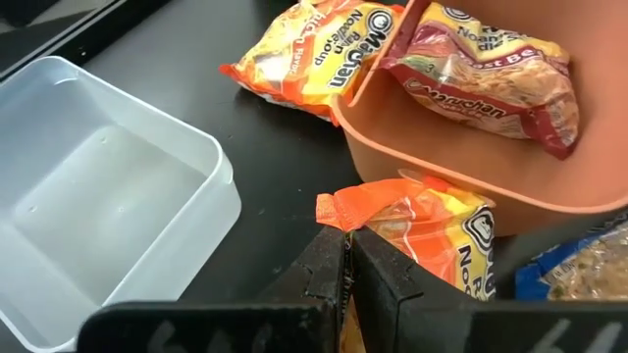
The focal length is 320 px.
Roughly how far is the red Maruchan packet located at (492, 73) from the orange Maruchan packet located at (432, 227) in the actual scene? Answer in a sentence.
Answer:
I get 12.3cm.
Tell me the distance between the spot at (246, 95) and the spot at (428, 17). Tell me briefly.
Answer:
Around 15.8cm, point to point.
what is distance of the orange Maruchan packet located at (432, 227) to the camera
Tell me briefly.
Answer:
Estimated at 12.1cm.
